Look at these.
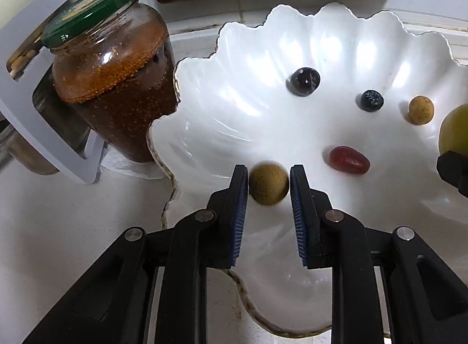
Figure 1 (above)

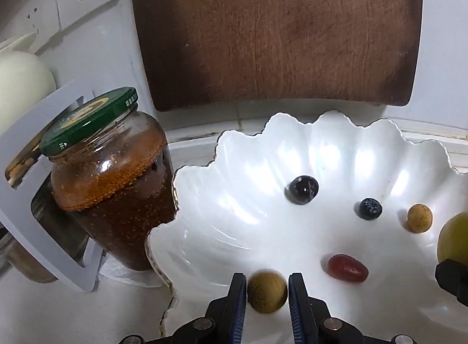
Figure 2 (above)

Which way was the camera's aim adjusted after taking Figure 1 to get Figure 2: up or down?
up
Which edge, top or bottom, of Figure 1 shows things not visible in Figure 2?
bottom
